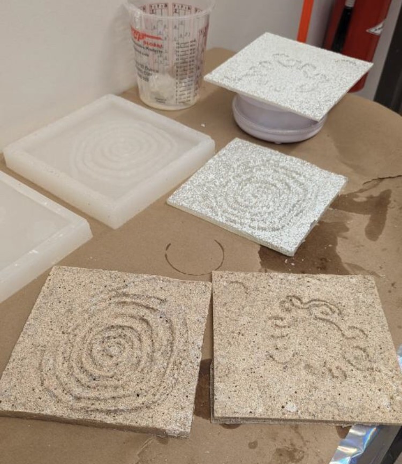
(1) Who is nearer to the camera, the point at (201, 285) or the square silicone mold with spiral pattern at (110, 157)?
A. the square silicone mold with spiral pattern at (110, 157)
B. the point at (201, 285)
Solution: B
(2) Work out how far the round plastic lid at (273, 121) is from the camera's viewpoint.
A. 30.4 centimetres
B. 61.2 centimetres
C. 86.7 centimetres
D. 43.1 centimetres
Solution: C
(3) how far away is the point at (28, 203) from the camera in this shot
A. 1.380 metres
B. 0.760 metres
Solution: B
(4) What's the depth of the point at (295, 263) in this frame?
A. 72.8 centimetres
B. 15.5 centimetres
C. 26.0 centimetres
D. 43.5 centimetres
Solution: A
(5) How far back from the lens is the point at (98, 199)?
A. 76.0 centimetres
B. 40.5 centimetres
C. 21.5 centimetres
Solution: A
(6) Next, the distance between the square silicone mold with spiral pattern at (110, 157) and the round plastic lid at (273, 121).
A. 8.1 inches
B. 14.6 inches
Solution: A
